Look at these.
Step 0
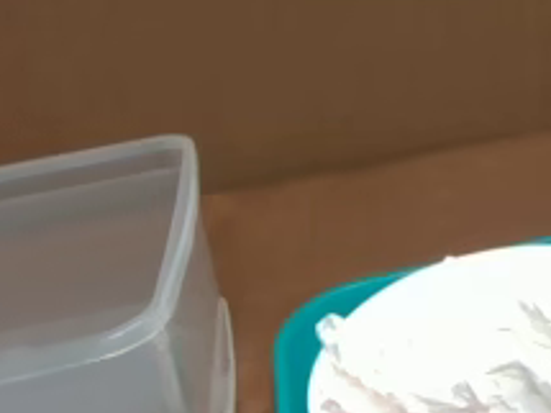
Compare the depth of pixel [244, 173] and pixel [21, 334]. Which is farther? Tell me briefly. Pixel [244, 173] sits farther back.
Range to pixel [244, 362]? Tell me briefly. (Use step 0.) It's roughly 43.4 centimeters from the lens.
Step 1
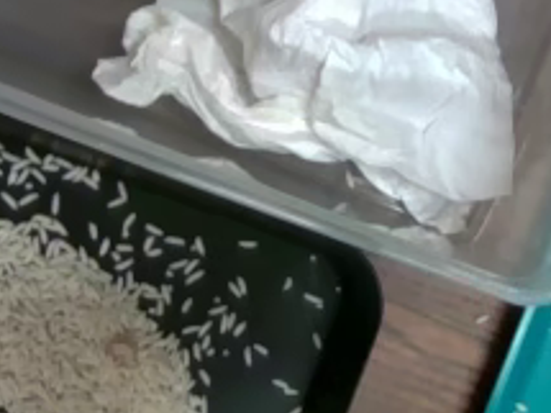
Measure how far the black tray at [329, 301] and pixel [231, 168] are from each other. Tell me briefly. Somewhere around 6.3 centimeters.
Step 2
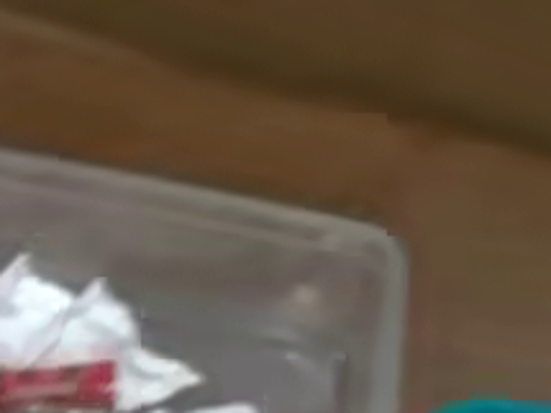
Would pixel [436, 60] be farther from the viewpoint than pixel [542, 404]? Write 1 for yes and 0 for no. 1
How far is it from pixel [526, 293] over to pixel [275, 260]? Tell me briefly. 17.2 centimeters or so.
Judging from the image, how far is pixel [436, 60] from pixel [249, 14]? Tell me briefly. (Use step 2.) Roughly 11.9 centimeters in a straight line.
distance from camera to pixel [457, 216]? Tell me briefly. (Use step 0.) Depth: 52.1 centimeters.
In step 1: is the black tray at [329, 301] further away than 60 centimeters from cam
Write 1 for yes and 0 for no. 0
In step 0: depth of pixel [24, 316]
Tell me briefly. Close to 47.7 centimeters.
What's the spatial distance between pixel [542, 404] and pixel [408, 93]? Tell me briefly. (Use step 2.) Around 22.2 centimeters, point to point.
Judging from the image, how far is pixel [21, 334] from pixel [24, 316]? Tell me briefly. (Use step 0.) Approximately 1.2 centimeters.
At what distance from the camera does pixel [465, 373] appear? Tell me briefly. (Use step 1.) It's about 31.9 centimeters away.
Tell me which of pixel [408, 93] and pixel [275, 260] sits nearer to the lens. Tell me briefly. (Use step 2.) The nearer one is pixel [275, 260].
